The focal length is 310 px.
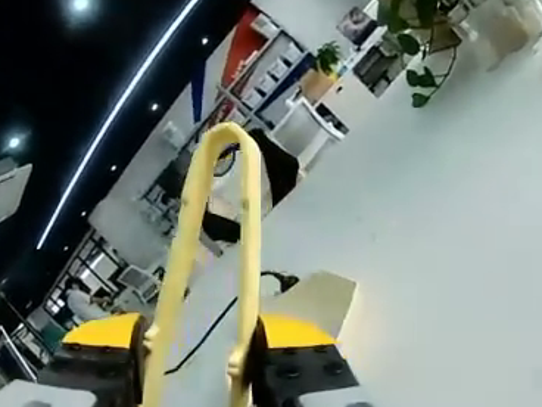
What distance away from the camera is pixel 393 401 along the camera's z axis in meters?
0.203

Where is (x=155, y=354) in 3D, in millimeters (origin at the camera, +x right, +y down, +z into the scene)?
(-35, 51, 88)

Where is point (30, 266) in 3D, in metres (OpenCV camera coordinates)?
(-1.534, 0.460, 1.550)

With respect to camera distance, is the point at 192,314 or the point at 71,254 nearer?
the point at 192,314

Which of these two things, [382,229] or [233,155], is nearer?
[382,229]

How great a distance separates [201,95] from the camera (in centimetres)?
498.0

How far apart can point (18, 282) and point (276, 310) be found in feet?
6.206

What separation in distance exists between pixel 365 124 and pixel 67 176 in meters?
4.361

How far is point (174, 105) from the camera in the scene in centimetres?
510.1

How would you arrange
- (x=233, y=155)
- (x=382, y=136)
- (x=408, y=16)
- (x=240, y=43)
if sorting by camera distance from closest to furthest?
(x=408, y=16) < (x=382, y=136) < (x=233, y=155) < (x=240, y=43)

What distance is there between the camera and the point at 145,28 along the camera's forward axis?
9.850 ft

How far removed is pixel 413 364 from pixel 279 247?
543mm

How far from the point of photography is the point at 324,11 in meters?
4.118

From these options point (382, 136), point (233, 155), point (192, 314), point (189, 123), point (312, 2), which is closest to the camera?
point (382, 136)

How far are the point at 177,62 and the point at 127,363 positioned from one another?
5036 millimetres

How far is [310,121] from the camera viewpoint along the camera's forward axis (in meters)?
2.295

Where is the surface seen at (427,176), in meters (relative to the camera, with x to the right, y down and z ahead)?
(0.238, -0.034, 0.421)

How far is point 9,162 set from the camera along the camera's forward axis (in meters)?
2.320

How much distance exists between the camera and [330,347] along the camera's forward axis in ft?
0.286

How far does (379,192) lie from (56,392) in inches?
21.24

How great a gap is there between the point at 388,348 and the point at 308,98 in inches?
104.65

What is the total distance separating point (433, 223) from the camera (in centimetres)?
34.1

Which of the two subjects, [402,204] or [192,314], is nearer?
[402,204]
